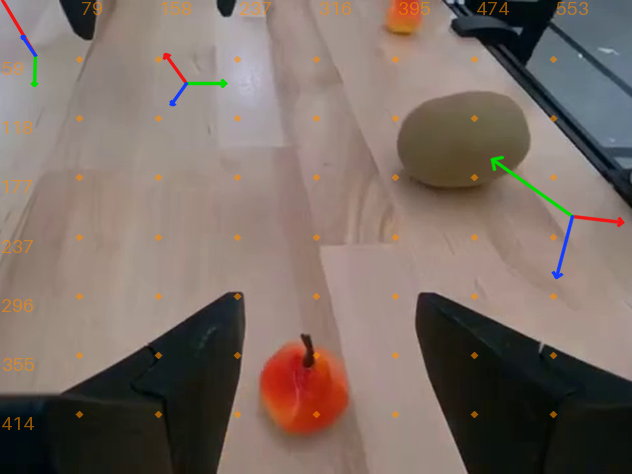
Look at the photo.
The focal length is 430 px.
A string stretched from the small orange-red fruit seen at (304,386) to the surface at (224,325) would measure 0.067 m.
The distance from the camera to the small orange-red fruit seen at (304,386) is 0.143 m.
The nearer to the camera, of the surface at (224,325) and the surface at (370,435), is the surface at (224,325).
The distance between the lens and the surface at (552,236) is 0.235 m.
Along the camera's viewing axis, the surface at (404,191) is 0.244 m out.
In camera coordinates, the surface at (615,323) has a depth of 0.202 m.
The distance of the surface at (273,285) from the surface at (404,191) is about 0.100 m.
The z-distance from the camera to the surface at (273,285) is 0.190 m.
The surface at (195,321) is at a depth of 0.085 m.
